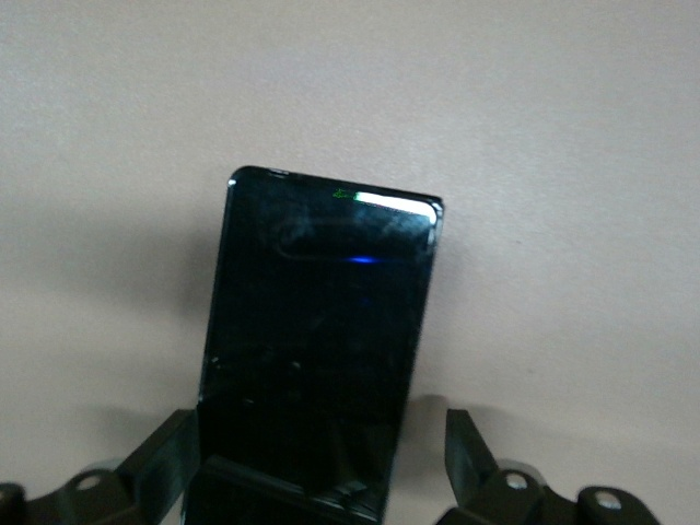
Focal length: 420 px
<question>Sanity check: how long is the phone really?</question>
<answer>0.105 m</answer>
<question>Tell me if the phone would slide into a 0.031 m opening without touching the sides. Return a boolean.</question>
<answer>false</answer>
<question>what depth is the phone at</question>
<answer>0.135 m</answer>
